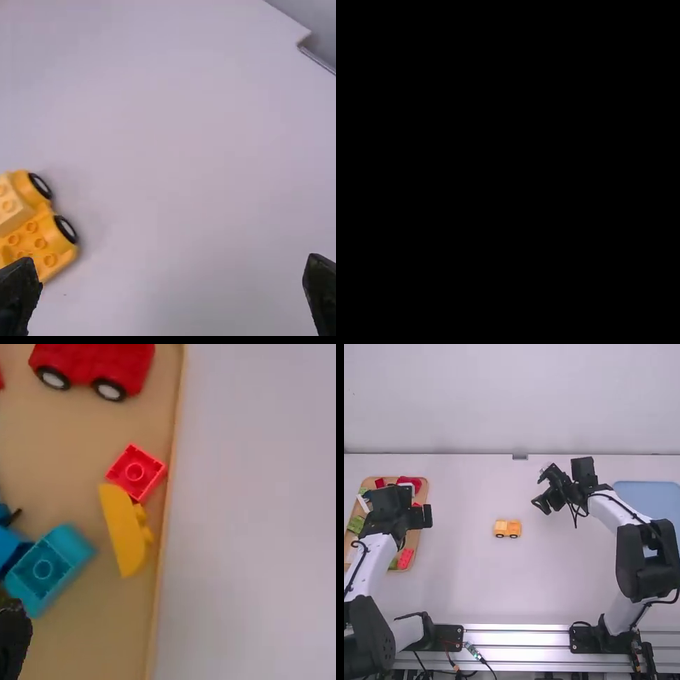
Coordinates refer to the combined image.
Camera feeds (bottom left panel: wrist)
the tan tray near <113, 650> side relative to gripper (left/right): left
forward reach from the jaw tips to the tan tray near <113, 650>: 89 millimeters
